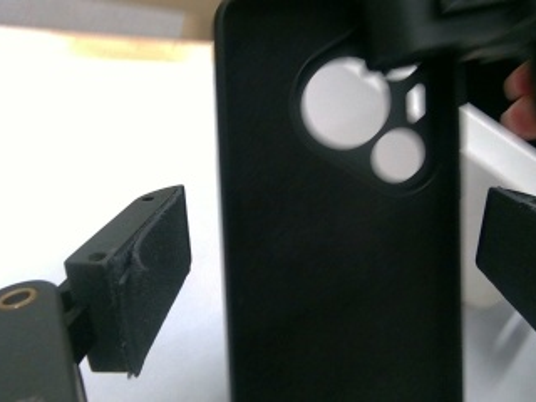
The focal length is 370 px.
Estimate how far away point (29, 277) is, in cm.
16.9
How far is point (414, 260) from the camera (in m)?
0.088
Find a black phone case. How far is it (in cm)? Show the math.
Pixel: (342, 240)
Edges: (221, 202), (458, 199)
Apparent size = √((458 − 221)² + (202 − 199)²) = 237 px
Physical size ≈ 6.0 cm
Distance = focal length × physical size ÷ apparent size = 370 × 6.0 ÷ 237 = 9.4 cm
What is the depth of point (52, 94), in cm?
26.9
